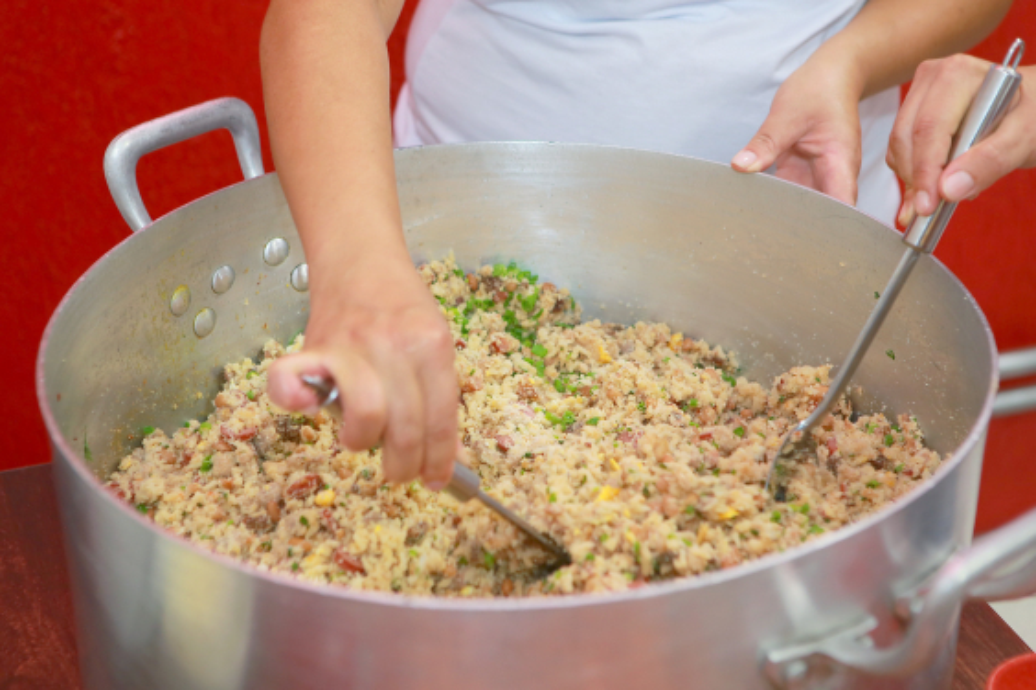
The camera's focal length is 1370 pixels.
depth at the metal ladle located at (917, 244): 81.4 centimetres.
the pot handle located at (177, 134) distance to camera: 86.8 centimetres.
